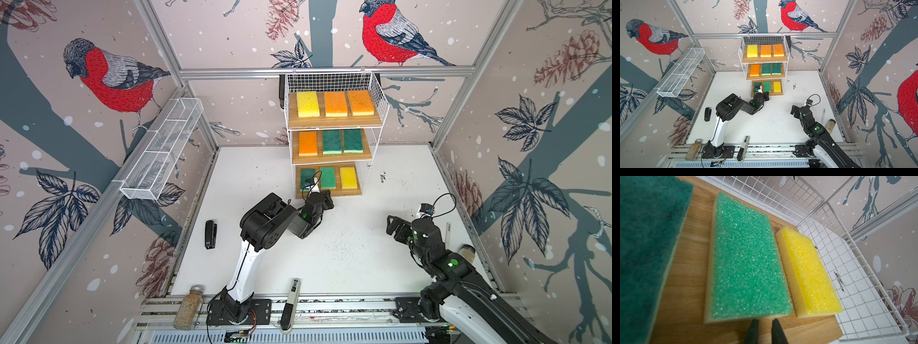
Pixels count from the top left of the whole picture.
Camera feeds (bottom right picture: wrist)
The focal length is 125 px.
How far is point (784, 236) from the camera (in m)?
0.176
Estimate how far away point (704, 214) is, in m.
0.130
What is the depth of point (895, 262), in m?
0.473
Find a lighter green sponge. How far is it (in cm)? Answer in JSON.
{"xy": [746, 260], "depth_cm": 10.4}
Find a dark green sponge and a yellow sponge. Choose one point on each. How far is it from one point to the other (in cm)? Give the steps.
Dark green sponge: pixel (626, 251), depth ~ 6.0 cm
Yellow sponge: pixel (808, 272), depth ~ 15.5 cm
Gap across the image ~ 12.5 cm
Depth gap = 15.5 - 6.0 = 9.5 cm
Distance = sqrt(gap across the image**2 + depth gap**2) = sqrt(12.5**2 + 9.5**2) = 15.7 cm
